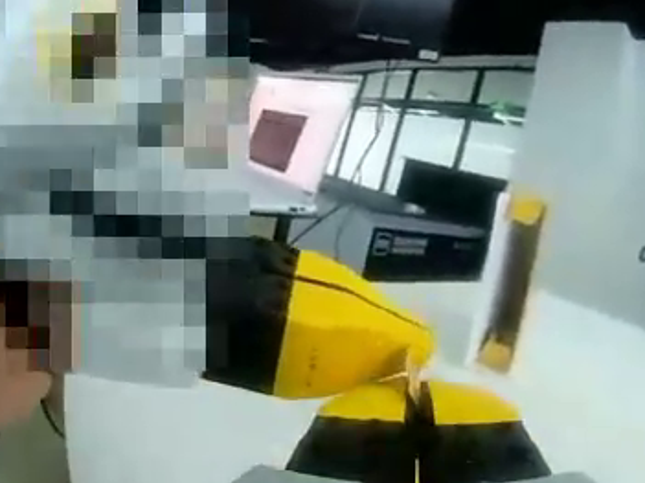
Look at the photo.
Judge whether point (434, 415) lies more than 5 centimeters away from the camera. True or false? True
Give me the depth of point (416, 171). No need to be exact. 381 centimeters
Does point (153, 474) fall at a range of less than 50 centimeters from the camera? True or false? True
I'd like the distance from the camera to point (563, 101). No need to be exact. 239 centimeters
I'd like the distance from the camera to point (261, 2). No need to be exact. 70 centimeters
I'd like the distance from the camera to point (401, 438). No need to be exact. 8 centimeters
